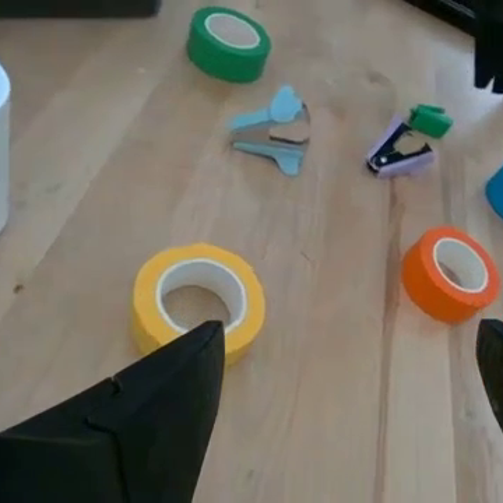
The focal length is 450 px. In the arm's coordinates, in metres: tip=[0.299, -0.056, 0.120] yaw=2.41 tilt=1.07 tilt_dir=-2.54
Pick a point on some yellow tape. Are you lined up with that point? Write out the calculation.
Yellow tape: pixel (201, 266)
Where the gripper would land, going straight down: (219, 461)
Offset right in the image ≈ -0.025 m
Offset up in the image ≈ 0.084 m
Image right, in the arm's axes = (cos(yaw), sin(yaw)) = (cos(2.41), sin(2.41)) = (-0.744, 0.668)
Image up, in the arm's axes = (-sin(yaw), cos(yaw)) = (-0.668, -0.744)
Move = offset right * image right + offset up * image up = -0.025 * (-0.744, 0.668) + 0.084 * (-0.668, -0.744) = (-0.038, -0.079) m
Goal = tip + move = (0.299, -0.056) + (-0.038, -0.079) = (0.261, -0.135) m
Distance to move = sqrt((-0.038)^2 + (-0.079)^2) = 0.088 m
Lined up (within 0.02 m)? 0.088 >= 0.02, so no
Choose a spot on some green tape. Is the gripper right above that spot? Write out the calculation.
Green tape: pixel (229, 44)
Where the gripper would land, going straight down: (219, 461)
Offset right in the image ≈ -0.036 m (as if seen from straight overhead; perspective puts the point's pixel right of the landing spot)
Offset up in the image ≈ 0.283 m
Image right, in the arm's axes = (cos(yaw), sin(yaw)) = (cos(2.41), sin(2.41)) = (-0.744, 0.668)
Image up, in the arm's axes = (-sin(yaw), cos(yaw)) = (-0.668, -0.744)
Move = offset right * image right + offset up * image up = -0.036 * (-0.744, 0.668) + 0.283 * (-0.668, -0.744) = (-0.162, -0.235) m
Goal = tip + move = (0.299, -0.056) + (-0.162, -0.235) = (0.137, -0.291) m
Distance to move = sqrt((-0.162)^2 + (-0.235)^2) = 0.285 m
Lined up (within 0.02 m)? 0.285 >= 0.02, so no
